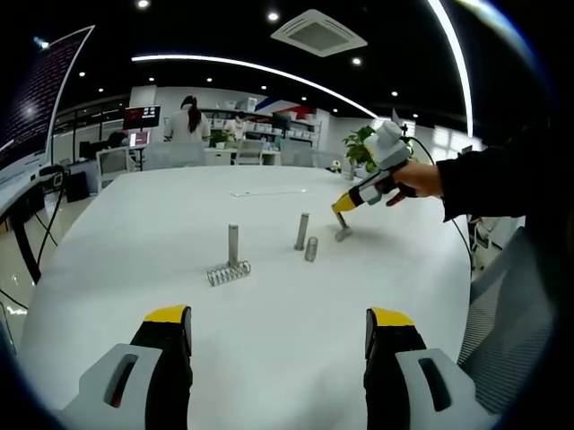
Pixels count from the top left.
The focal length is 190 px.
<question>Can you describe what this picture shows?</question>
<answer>A wide-angle view of a white table in an office, with small metal posts and springs on it, a hand holding a yellow-tipped gripper device at the right, and two more yellow-tipped grippers at the bottom edge.</answer>
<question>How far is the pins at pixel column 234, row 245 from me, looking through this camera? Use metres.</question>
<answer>0.22</answer>
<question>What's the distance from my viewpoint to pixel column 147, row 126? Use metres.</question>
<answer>2.17</answer>
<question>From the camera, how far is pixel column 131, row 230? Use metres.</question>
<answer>0.26</answer>
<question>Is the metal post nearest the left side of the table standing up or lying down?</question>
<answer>It is standing upright.</answer>
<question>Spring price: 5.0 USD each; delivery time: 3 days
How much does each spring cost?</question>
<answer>Each spring costs 5.0 USD.</answer>
